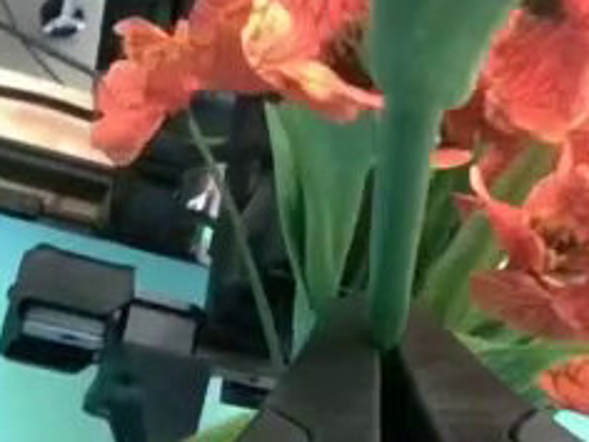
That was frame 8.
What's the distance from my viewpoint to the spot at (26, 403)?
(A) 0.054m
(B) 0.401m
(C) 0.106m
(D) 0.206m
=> B
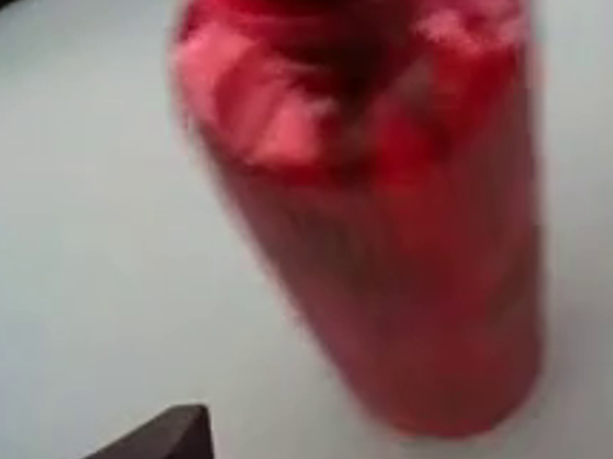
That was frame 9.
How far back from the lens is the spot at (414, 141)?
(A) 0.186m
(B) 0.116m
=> B
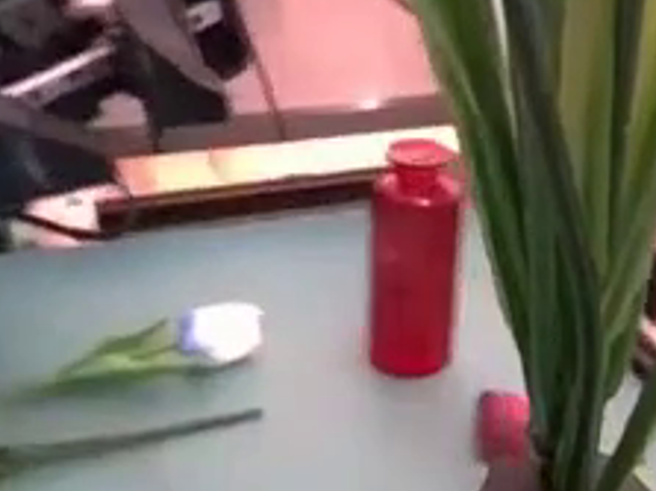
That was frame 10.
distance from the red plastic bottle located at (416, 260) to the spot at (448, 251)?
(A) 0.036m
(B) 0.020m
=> B
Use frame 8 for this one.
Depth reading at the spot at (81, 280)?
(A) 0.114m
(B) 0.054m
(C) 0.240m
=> C
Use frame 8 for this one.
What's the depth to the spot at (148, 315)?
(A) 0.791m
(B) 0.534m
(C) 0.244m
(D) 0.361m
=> C
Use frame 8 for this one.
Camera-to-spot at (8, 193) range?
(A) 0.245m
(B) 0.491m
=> B
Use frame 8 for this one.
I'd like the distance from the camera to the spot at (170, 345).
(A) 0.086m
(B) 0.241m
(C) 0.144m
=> B
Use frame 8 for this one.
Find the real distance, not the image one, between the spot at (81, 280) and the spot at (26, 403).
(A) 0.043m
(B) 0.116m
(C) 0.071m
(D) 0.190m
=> D
